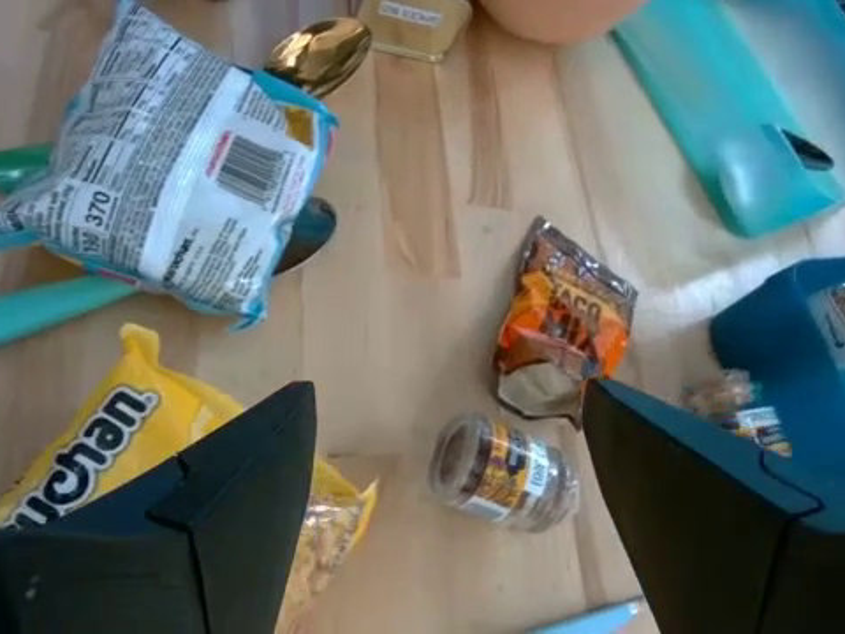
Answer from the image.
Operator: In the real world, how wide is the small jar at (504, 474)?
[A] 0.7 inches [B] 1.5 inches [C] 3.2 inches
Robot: [B] 1.5 inches
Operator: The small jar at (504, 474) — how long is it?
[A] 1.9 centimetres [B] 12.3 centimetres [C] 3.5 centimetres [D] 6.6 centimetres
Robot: [D] 6.6 centimetres
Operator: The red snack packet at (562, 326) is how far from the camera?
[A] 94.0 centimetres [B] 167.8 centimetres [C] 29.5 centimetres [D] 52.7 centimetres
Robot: [C] 29.5 centimetres
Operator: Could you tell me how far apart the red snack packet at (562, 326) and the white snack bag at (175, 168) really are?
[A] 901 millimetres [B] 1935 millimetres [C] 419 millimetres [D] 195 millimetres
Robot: [D] 195 millimetres
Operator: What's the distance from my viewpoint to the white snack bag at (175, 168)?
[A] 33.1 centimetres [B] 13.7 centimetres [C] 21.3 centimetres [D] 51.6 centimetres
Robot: [C] 21.3 centimetres
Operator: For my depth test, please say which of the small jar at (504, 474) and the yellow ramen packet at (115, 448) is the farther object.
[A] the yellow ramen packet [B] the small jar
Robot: [B] the small jar
